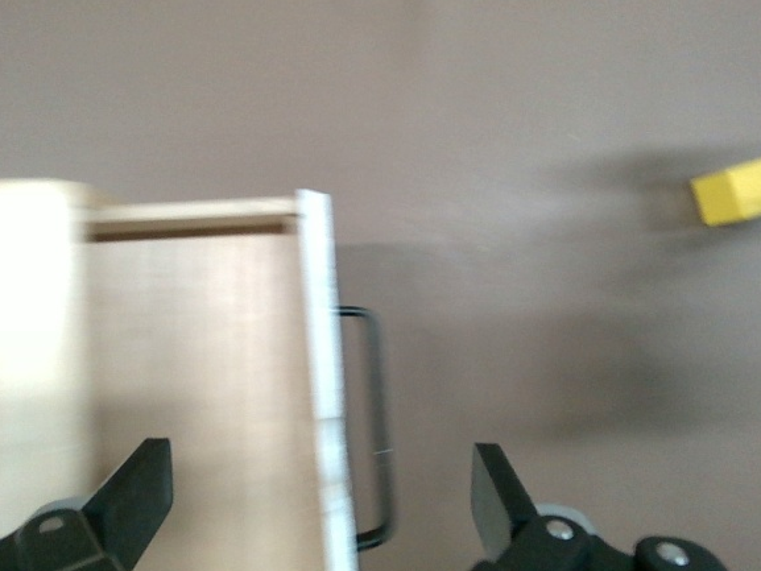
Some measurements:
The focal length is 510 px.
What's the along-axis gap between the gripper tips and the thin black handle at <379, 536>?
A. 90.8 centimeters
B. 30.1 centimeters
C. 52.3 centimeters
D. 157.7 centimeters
B
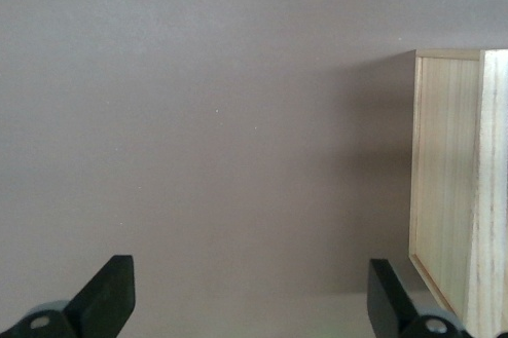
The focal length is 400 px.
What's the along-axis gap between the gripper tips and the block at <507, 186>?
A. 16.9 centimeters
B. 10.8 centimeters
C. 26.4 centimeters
C
